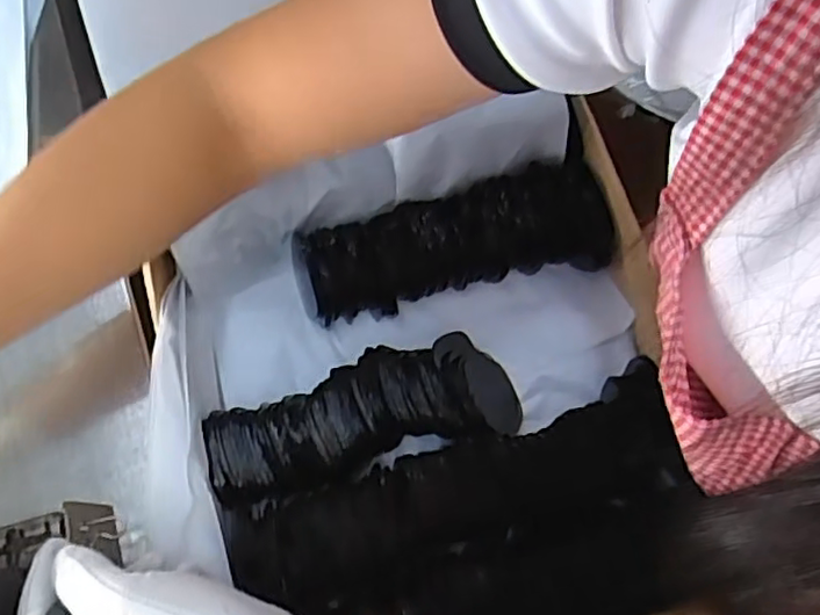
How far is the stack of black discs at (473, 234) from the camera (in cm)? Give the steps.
Edges: (296, 275), (608, 207)
Real size ≈ 20.8 cm
Size in pixels = √((608 − 296)² + (275 − 207)²) = 319 px
Focal length ≈ 730 px
Distance = focal length × real size ÷ size in pixels = 730 × 20.8 ÷ 319 = 47.6 cm
